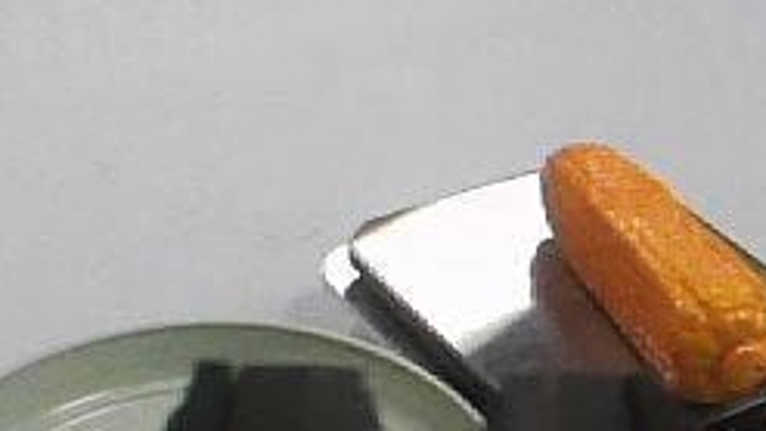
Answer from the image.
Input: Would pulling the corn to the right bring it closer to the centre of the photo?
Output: no
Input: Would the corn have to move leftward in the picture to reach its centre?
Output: yes
